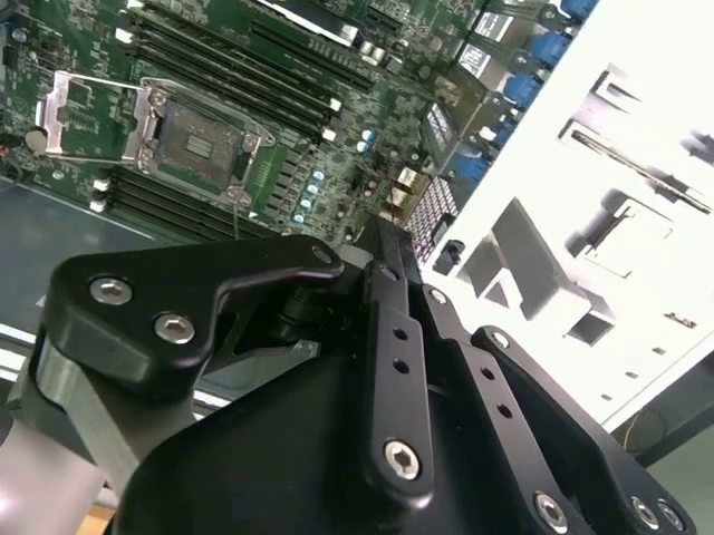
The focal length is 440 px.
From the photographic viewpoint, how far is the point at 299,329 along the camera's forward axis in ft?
0.36

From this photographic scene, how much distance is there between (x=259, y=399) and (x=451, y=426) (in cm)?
3.7

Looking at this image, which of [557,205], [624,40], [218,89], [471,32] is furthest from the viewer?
[557,205]

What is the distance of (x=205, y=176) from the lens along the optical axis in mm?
351

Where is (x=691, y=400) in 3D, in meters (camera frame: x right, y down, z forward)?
(1.254, 0.507, 1.631)

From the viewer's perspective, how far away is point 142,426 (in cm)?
6.4

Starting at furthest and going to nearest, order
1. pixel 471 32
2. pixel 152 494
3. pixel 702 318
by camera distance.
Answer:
pixel 702 318 → pixel 471 32 → pixel 152 494

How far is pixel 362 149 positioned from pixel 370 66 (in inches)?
2.28

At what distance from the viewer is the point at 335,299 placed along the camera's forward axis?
11.0 cm

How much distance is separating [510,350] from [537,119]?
107 mm

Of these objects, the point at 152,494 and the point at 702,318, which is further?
the point at 702,318

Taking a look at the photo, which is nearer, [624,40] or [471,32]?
[624,40]

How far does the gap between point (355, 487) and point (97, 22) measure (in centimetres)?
35.5

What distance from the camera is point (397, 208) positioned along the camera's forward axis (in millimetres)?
344

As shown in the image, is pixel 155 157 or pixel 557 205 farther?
pixel 557 205

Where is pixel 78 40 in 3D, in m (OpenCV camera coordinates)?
(-0.193, -0.157, 0.304)

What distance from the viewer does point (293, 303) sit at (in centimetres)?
10.5

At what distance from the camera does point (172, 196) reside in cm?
36.4

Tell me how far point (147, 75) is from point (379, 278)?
0.29 meters

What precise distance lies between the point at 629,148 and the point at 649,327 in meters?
0.20

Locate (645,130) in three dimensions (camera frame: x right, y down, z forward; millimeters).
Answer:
(221, -103, 333)

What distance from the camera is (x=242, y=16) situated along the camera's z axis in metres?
0.29

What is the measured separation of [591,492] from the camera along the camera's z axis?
0.272 ft
